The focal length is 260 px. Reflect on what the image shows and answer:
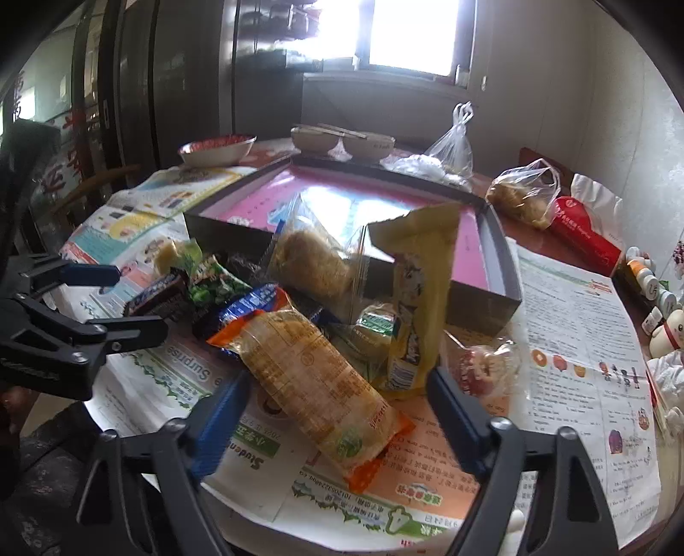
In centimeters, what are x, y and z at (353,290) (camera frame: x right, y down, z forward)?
(0.8, -0.5, 15.9)

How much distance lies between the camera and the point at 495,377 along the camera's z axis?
0.409ft

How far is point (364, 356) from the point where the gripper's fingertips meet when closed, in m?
0.024

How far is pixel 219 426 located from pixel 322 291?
9.9cm

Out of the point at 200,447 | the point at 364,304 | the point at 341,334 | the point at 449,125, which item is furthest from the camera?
the point at 449,125

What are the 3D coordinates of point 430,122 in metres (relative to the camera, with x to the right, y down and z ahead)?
(0.444, -0.862, 1.014)

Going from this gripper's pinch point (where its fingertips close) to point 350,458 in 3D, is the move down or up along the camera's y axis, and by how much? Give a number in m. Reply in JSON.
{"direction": "down", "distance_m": 0.034}

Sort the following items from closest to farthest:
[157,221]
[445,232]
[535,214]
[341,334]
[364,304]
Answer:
1. [445,232]
2. [341,334]
3. [364,304]
4. [157,221]
5. [535,214]

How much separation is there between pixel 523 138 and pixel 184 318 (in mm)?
1447

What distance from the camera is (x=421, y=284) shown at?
0.097 metres

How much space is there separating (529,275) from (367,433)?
10.81 inches

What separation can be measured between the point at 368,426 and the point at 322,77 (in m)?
1.510

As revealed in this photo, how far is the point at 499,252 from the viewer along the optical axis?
0.735ft

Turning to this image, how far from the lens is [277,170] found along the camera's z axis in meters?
0.343

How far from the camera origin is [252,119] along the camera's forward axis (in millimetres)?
863

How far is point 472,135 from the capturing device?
0.971 meters

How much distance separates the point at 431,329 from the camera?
10.7 centimetres

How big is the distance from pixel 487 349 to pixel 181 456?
0.154 meters

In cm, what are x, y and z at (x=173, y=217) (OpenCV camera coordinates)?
(-21.2, -10.4, 27.6)

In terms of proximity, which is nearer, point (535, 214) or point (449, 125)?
point (535, 214)

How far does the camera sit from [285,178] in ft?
1.128

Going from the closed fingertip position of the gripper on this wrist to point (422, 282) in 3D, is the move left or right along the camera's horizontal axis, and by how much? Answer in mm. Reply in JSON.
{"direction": "right", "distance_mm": 30}

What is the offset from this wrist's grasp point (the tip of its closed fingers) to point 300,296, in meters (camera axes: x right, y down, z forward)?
(-0.025, -0.038, 0.033)

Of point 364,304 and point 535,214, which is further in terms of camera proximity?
point 535,214

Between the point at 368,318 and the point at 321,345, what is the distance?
46 mm

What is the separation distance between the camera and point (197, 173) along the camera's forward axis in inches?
15.74

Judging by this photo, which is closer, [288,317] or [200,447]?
[200,447]
